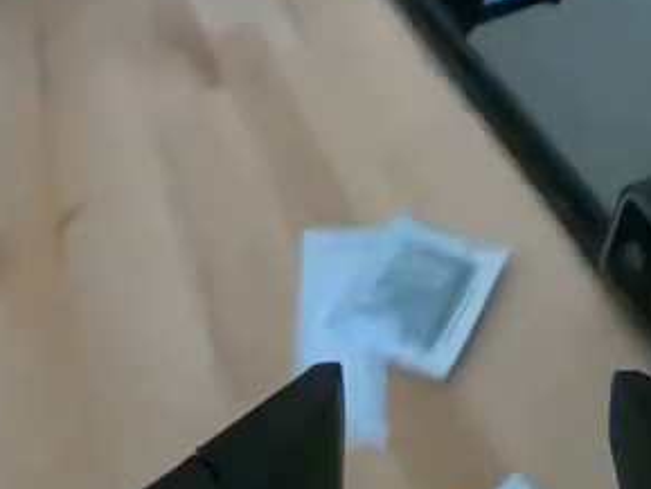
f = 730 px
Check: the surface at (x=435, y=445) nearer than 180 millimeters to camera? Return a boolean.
False

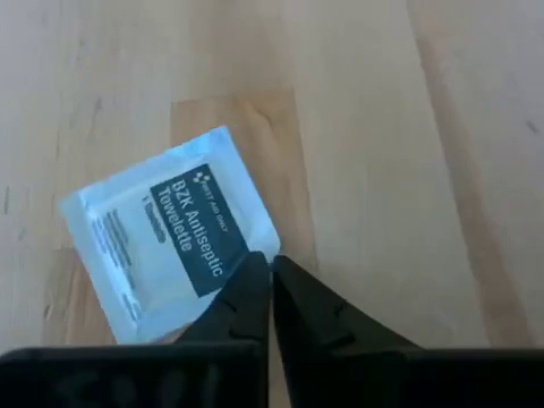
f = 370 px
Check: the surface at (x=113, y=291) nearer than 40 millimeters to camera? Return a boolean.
False

